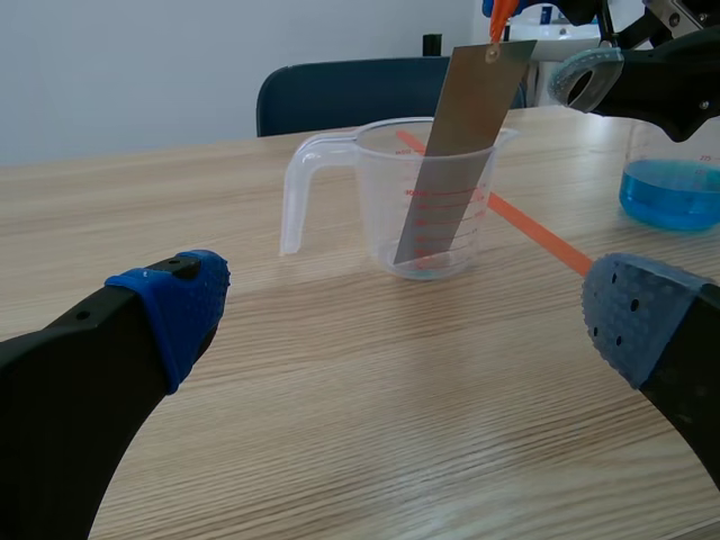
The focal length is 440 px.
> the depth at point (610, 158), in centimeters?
around 48.8 cm
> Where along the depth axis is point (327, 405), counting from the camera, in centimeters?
around 20.4 cm
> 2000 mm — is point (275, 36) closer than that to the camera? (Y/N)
Y
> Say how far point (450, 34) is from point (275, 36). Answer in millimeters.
around 927 mm
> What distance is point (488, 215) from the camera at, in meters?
around 0.371 m
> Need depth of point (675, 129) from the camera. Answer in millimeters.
around 215 mm
